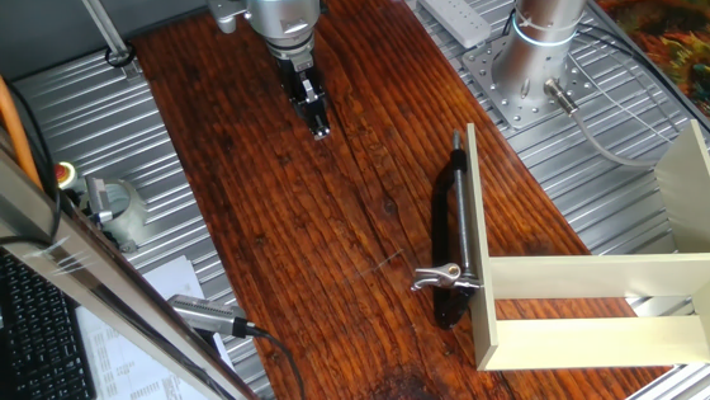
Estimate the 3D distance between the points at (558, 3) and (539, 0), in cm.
3.4
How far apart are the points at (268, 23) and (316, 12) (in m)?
0.069
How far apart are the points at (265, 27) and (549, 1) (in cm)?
51.9
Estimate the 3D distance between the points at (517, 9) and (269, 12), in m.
0.541
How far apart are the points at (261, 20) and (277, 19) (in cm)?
2.2
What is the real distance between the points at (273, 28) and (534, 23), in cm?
52.6
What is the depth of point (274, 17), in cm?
73.6
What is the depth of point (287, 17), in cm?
73.9
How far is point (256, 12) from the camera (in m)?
0.735
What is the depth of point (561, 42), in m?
1.110
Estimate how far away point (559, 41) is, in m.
1.105
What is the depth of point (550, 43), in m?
1.106
